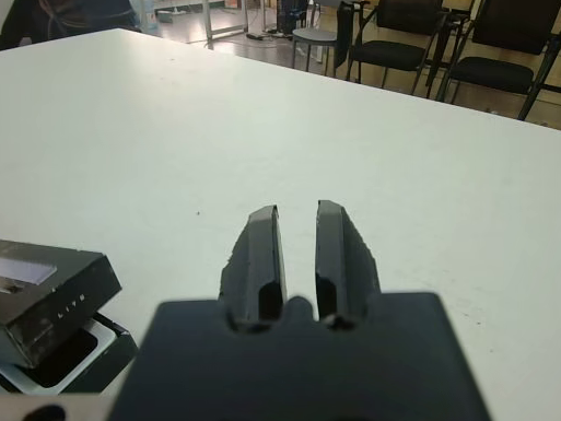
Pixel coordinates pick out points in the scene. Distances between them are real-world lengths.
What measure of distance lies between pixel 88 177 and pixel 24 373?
0.723ft

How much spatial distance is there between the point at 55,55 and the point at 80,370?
0.78 metres

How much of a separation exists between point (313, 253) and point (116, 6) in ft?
8.41

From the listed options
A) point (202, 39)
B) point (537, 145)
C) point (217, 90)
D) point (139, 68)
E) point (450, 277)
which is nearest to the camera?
point (450, 277)

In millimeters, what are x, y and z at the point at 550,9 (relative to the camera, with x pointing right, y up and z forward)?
(1613, 1209, 1835)

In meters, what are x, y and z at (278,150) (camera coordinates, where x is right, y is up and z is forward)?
(-0.002, 0.074, 0.404)

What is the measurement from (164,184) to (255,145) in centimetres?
12.6

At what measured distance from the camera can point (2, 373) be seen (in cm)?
15.9

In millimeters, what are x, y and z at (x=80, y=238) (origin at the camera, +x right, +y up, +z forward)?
(-156, -23, 266)

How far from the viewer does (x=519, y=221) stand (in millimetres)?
303

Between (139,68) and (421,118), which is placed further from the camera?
(139,68)

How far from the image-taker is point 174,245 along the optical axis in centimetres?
26.2

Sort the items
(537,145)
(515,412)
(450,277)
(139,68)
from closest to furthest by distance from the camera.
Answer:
(515,412)
(450,277)
(537,145)
(139,68)

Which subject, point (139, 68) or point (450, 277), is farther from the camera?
point (139, 68)

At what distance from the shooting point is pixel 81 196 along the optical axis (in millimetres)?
312

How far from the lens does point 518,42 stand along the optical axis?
1.98 m

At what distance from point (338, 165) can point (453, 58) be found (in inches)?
91.70

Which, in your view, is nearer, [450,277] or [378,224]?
[450,277]

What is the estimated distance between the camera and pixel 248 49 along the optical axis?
3.37m

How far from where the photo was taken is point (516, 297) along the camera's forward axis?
0.23 metres

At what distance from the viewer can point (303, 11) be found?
3.38 meters

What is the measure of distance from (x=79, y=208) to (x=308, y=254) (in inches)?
8.06

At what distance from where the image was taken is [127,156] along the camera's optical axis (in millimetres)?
375
